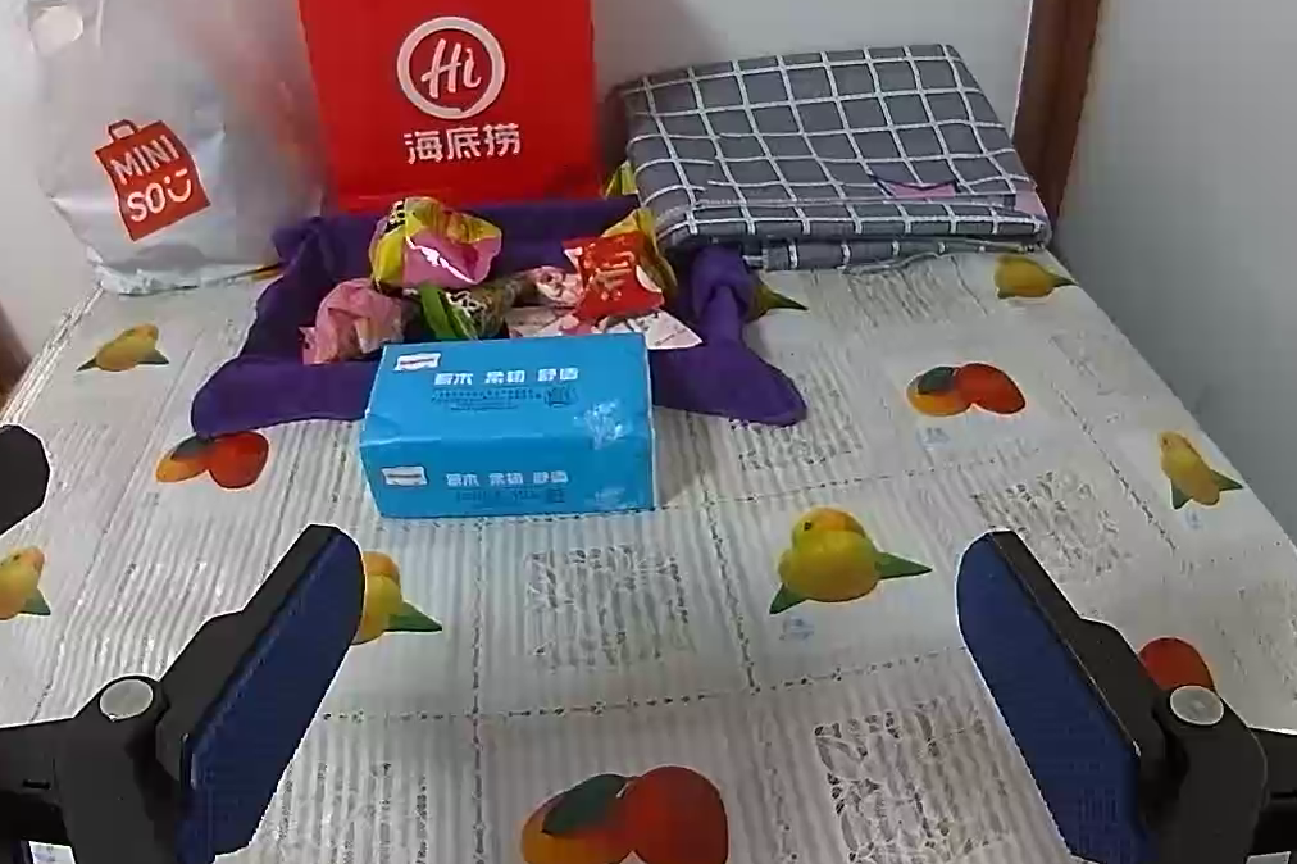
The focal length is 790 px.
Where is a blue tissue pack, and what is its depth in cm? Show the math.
Pixel: (500, 427)
Edges: (360, 435), (652, 420)
Apparent span = √((652 − 360)² + (435 − 420)²) = 292 px
True span ≈ 15.2 cm
Distance from the camera = focal length × true span / apparent span = 790 × 15.2 / 292 = 41.1 cm
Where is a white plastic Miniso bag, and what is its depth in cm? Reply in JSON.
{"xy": [165, 166], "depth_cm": 54.3}
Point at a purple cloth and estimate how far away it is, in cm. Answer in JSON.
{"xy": [264, 386], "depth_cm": 45.9}
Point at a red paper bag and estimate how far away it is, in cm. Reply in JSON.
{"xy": [450, 45], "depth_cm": 56.0}
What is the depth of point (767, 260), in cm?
59.7
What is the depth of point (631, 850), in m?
0.261
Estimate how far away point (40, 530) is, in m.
0.378
